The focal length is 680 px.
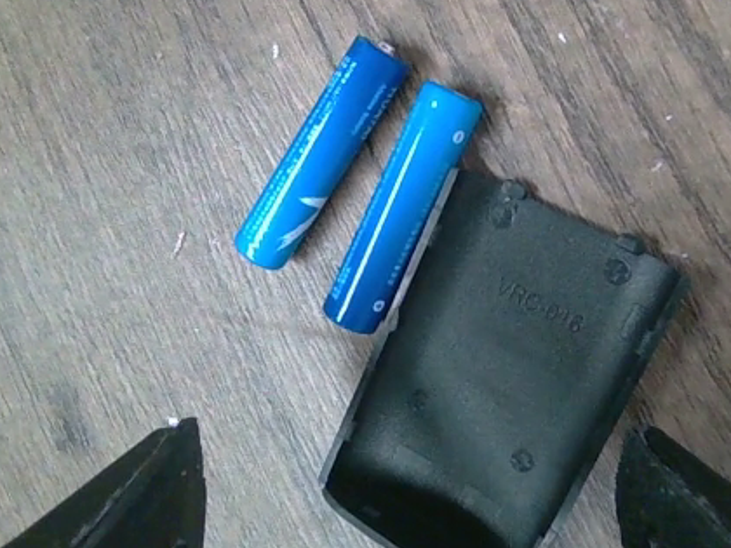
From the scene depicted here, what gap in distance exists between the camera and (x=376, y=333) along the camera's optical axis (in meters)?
0.12

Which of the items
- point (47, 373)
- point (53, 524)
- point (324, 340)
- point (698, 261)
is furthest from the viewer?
point (47, 373)

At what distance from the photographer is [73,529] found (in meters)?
0.07

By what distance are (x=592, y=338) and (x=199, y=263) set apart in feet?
0.25

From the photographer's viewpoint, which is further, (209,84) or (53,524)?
(209,84)

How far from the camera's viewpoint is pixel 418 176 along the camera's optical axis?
0.11 m

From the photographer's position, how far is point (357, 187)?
12.1 centimetres

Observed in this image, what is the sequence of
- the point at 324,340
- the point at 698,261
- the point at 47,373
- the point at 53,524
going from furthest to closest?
1. the point at 47,373
2. the point at 324,340
3. the point at 698,261
4. the point at 53,524

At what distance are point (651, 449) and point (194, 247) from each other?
0.09 meters

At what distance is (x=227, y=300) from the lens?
5.32 inches

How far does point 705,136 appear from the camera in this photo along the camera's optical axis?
9.7 cm

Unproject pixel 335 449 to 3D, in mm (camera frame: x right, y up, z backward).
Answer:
(-5, -31, -124)

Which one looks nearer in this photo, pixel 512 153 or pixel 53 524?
pixel 53 524

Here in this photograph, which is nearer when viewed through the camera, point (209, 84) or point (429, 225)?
point (429, 225)

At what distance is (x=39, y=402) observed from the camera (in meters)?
0.16

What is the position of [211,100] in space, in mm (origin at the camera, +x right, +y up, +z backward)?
(-29, 33, -130)

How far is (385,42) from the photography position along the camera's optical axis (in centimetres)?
11.5

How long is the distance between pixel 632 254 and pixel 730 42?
3.5cm

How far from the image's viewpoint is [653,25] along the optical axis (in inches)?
3.85

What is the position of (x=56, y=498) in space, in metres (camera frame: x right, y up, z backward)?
(-0.068, -0.050, -0.161)

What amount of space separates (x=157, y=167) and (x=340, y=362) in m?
0.05

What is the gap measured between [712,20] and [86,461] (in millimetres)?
149

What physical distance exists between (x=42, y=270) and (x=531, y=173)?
0.352 feet
